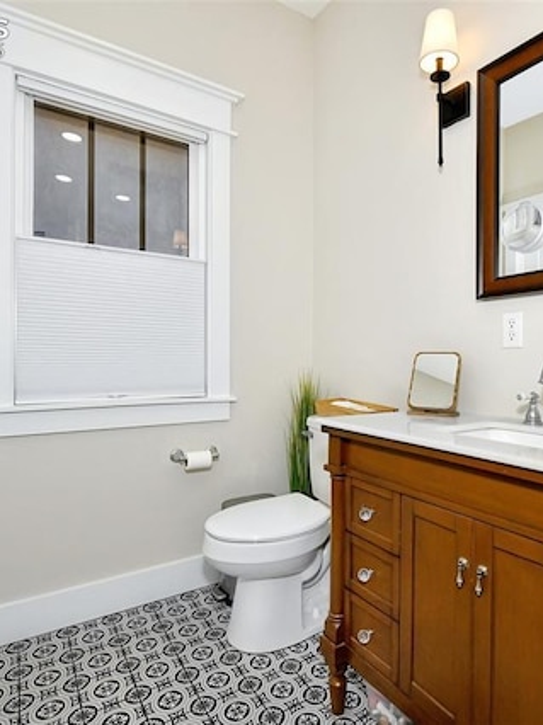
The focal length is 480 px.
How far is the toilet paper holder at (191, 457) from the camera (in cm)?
209.0
